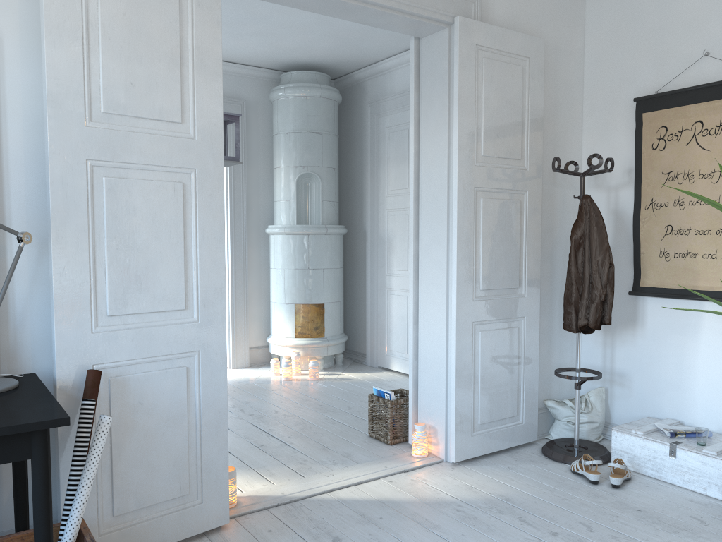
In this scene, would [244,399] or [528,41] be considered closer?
[528,41]

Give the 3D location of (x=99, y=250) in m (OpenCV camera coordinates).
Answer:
(-0.93, -0.11, 2.21)

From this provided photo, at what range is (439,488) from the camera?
305 centimetres

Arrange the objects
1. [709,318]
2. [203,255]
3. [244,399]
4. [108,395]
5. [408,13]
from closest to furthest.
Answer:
[108,395] → [203,255] → [408,13] → [709,318] → [244,399]

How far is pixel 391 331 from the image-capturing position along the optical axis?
572cm

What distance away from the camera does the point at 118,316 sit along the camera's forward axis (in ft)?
7.45

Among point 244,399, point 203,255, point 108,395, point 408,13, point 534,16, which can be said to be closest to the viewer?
point 108,395

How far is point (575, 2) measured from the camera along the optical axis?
12.5 ft

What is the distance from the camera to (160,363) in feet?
7.85

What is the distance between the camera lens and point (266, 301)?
6.10 m

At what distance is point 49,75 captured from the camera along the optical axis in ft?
6.77

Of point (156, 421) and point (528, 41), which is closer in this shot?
point (156, 421)

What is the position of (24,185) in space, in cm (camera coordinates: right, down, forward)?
(-118, -34, 220)

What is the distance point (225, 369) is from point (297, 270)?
10.2ft

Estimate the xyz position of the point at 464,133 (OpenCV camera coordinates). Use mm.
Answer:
(541, -776, 3250)

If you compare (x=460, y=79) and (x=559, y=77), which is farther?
(x=559, y=77)

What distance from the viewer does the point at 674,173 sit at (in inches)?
135

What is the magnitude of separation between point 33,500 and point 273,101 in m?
4.73

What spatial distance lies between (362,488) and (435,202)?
1533 millimetres

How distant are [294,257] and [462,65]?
2836 millimetres

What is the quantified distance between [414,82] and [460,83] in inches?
14.4

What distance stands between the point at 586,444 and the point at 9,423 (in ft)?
9.92

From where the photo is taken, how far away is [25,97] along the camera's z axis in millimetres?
2184
